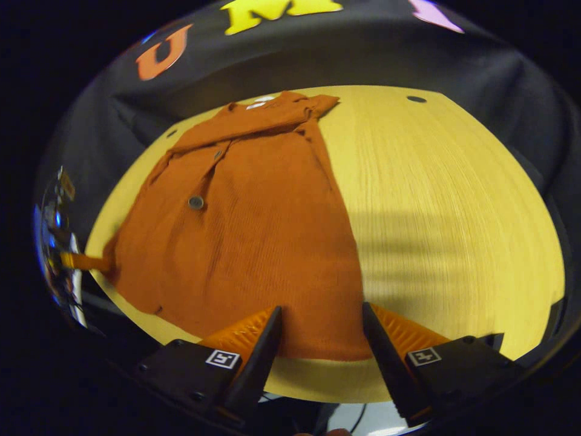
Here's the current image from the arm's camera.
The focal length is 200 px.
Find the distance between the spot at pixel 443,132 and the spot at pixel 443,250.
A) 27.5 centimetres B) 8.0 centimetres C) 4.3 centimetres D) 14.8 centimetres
A
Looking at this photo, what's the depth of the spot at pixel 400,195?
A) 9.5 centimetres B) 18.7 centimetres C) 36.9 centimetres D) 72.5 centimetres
B
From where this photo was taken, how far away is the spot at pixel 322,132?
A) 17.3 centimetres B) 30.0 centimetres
B
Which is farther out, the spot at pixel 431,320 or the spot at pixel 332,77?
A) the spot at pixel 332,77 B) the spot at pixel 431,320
A
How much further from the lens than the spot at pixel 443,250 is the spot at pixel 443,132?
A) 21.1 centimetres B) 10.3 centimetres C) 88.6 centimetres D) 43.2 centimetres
B
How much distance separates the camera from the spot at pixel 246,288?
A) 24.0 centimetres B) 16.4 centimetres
B
